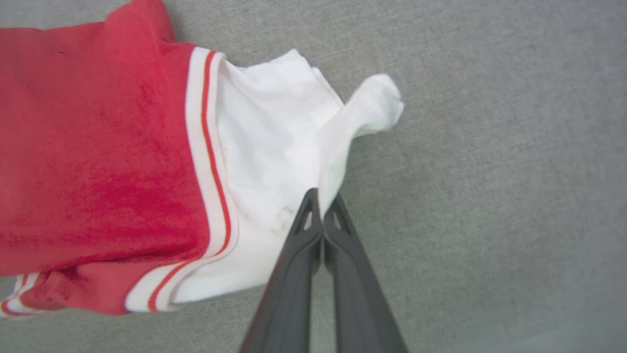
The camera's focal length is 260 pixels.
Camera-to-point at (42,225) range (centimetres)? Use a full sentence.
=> The point at (42,225) has a depth from the camera of 14.9 centimetres.
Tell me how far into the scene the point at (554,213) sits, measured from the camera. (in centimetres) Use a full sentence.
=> Seen from the camera, the point at (554,213) lies at a depth of 13.8 centimetres.
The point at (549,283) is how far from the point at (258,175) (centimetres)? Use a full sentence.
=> The segment joining the point at (258,175) and the point at (549,283) has a length of 17.2 centimetres.
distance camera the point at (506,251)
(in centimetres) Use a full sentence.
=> The camera is separated from the point at (506,251) by 14.0 centimetres.
